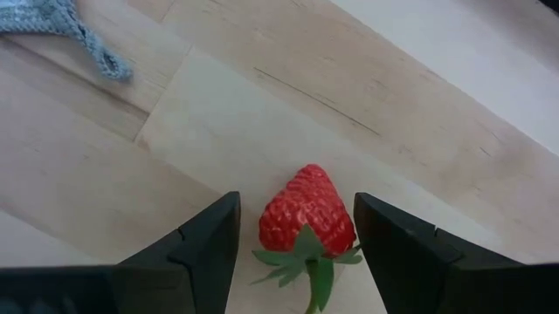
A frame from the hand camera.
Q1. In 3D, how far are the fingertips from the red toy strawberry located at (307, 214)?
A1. roughly 1.4 cm

